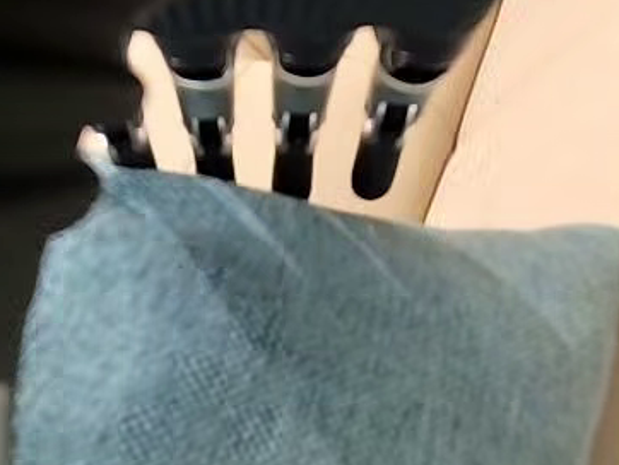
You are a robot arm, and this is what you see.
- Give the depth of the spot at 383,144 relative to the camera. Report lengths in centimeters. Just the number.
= 17.2
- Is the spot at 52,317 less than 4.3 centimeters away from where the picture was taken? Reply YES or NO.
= NO
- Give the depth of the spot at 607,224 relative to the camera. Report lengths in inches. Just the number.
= 8.1
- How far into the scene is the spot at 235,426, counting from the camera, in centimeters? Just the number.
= 10.8
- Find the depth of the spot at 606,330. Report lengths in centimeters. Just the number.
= 15.9
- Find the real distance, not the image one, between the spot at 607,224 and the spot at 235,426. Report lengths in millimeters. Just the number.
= 161
